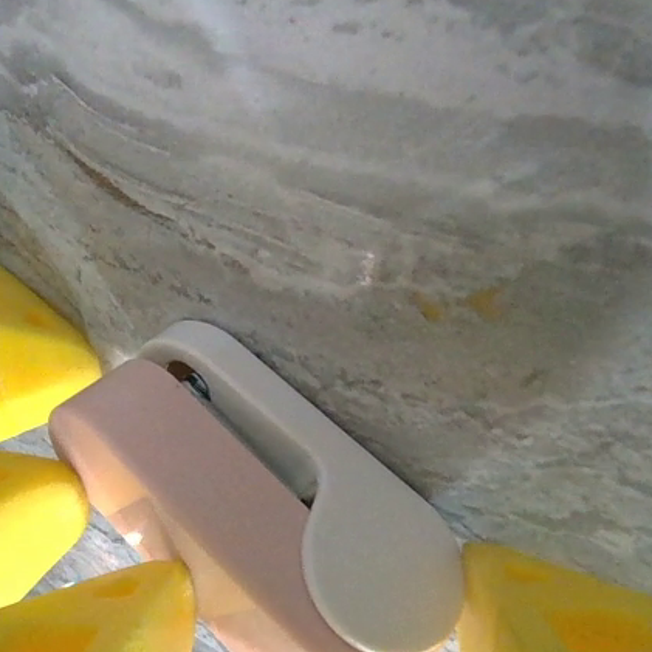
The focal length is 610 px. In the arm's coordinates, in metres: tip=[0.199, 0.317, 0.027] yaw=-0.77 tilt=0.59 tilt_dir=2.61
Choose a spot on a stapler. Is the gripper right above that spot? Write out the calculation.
Stapler: at (268, 552)
Going straight down, the gripper lands at: (321, 578)
Gap right in the picture ≈ -0.003 m
Gap up in the picture ≈ 0.011 m
Picture right, in the arm's axes = (cos(yaw), sin(yaw)) = (cos(-0.77), sin(-0.77)) = (0.718, -0.696)
Picture up, in the arm's axes = (-sin(yaw), cos(yaw)) = (0.696, 0.718)
Move = gap right × picture right + gap up × picture up = -0.003 × (0.718, -0.696) + 0.011 × (0.696, 0.718) = (0.006, 0.010) m
Goal = tip + move = (0.199, 0.317) + (0.006, 0.010) = (0.205, 0.327) m
Distance to move = √(0.006² + 0.010²) = 0.012 m
Lined up (within 0.02 m)? 0.012 < 0.02, so yes
